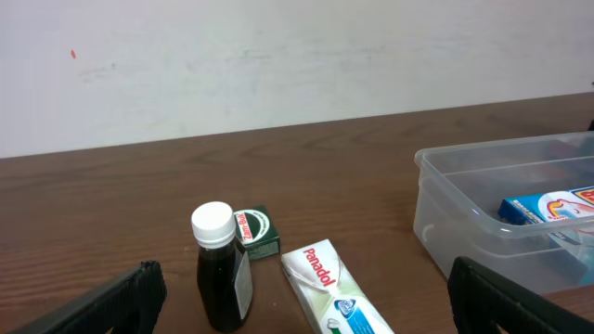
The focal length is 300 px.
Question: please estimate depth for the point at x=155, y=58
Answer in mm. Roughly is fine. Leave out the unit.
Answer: 516

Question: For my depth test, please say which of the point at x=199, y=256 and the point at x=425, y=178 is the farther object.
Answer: point at x=425, y=178

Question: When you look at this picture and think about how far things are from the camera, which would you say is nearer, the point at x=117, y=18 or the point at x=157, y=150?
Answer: point at x=117, y=18

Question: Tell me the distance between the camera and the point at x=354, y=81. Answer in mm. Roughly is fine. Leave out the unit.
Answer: 615

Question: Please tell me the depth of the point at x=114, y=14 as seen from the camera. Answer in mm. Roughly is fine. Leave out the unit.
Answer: 472

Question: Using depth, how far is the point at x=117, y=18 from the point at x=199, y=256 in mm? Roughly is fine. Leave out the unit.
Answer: 453

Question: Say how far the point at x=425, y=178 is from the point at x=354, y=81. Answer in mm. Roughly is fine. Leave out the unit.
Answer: 376

